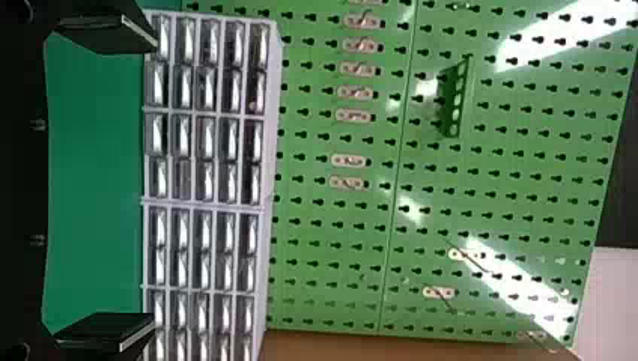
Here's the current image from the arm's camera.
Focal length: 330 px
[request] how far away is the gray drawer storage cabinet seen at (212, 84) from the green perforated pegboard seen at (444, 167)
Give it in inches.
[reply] 18.4
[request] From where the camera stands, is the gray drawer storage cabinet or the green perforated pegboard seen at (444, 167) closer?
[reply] gray drawer storage cabinet
